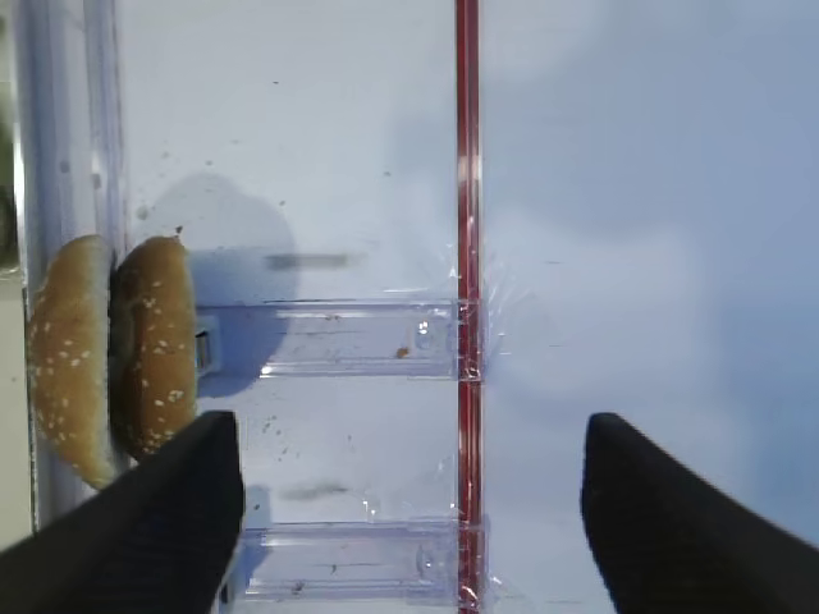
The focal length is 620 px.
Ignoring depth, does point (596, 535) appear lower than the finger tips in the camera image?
Yes.
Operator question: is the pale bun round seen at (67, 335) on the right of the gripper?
No.
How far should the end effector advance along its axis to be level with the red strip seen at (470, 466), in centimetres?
About 14.8 cm.
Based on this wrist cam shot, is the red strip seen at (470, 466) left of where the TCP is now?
No.
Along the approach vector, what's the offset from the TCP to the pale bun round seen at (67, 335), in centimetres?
Something like 7.9 cm.
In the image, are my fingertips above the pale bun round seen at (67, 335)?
No.
